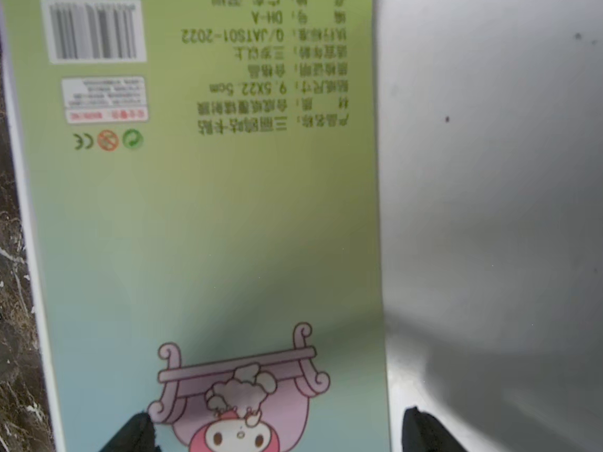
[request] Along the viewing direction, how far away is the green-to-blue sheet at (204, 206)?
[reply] Around 9 cm.
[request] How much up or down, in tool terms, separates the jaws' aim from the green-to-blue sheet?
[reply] 5 cm up.
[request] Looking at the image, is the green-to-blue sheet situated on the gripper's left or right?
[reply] Left.
